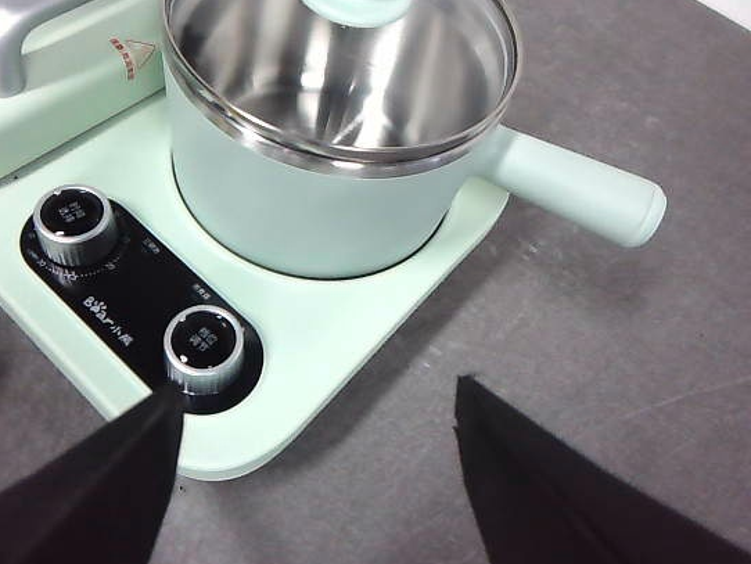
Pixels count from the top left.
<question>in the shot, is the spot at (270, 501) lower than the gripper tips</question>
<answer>yes</answer>
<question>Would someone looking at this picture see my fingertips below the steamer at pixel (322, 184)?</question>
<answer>yes</answer>
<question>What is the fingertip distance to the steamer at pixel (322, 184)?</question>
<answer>0.132 metres</answer>
